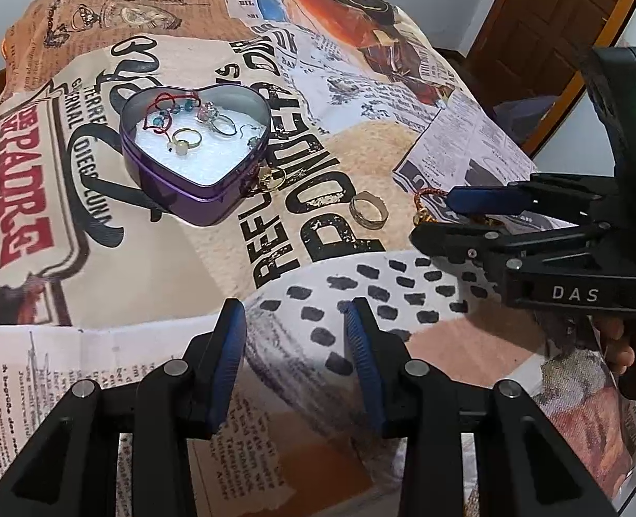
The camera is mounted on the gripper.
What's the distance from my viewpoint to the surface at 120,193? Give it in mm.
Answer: 171
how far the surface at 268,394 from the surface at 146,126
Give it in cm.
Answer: 17.6
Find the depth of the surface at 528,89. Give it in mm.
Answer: 1418
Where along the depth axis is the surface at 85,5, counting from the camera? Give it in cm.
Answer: 25.9
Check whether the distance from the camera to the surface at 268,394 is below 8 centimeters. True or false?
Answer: false
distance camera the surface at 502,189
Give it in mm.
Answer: 180
